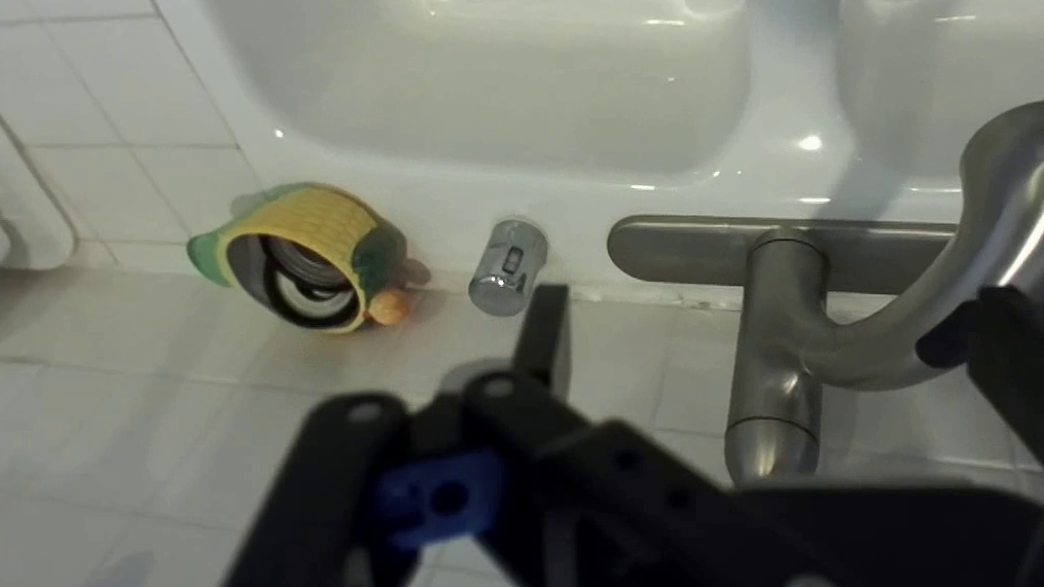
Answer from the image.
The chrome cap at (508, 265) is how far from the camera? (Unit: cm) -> Somewhere near 52.3cm.
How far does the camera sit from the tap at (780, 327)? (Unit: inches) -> Estimated at 16.5in.
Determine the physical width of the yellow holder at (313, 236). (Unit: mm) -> Best guess: 137mm.
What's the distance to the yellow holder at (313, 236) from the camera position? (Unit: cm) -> Estimated at 53.0cm.
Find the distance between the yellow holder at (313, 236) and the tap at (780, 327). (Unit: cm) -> roughly 32.9cm
